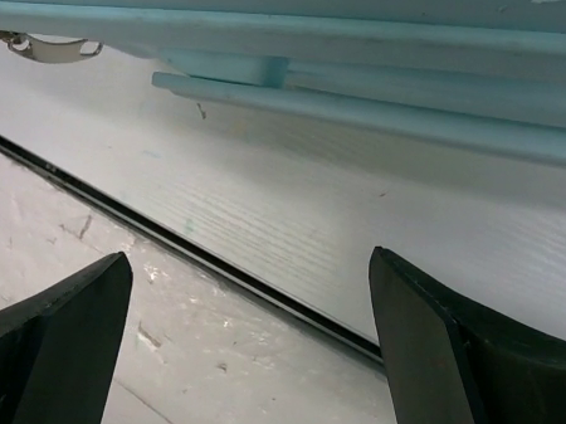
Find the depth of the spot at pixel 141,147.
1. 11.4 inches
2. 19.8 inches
1. 11.4 inches
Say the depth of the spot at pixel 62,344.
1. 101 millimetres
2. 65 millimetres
1. 101 millimetres
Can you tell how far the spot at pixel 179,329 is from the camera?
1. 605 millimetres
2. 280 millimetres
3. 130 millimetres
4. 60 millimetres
2. 280 millimetres
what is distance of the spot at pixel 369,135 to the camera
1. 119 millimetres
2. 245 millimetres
2. 245 millimetres
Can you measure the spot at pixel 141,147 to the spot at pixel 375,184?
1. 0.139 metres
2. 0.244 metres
1. 0.139 metres
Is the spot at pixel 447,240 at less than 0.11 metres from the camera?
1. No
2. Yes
1. No
